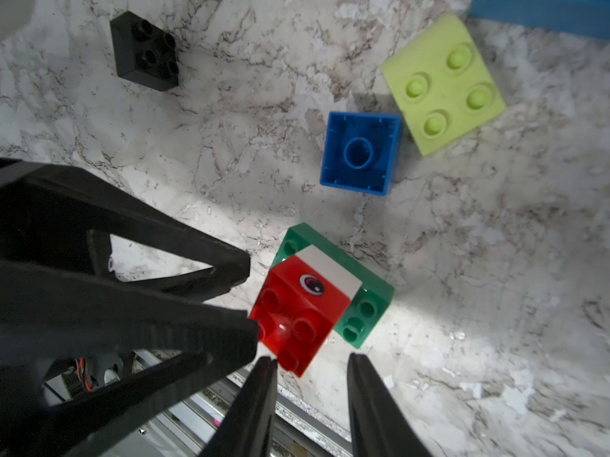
In the eye-in-hand camera, the up/down gap between the gripper's aim and the curved lime brick located at (x=447, y=96) is 0.09 m up.
Moving straight along its axis, the tool tip reaches the level of the curved lime brick located at (x=447, y=96) after 0.05 m.
In the photo, the curved lime brick located at (x=447, y=96) is found to the right of the gripper.
